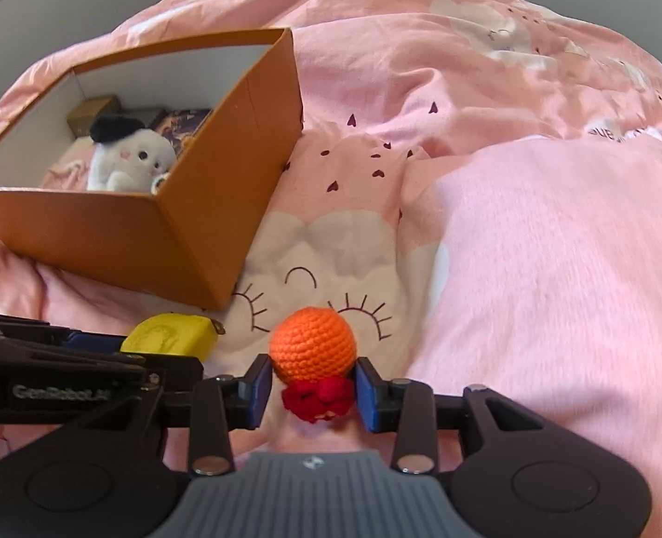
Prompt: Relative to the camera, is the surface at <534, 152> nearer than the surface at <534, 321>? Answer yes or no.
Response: no

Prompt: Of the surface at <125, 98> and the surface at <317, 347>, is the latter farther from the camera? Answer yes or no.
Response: no

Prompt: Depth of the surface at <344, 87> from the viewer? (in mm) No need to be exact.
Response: 343

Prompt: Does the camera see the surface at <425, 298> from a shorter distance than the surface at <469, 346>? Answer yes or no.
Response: no

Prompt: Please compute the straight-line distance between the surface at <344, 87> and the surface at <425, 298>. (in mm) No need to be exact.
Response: 272

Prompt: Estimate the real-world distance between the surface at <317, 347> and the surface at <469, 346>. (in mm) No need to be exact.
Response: 61

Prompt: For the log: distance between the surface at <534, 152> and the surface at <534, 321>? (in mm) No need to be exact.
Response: 130

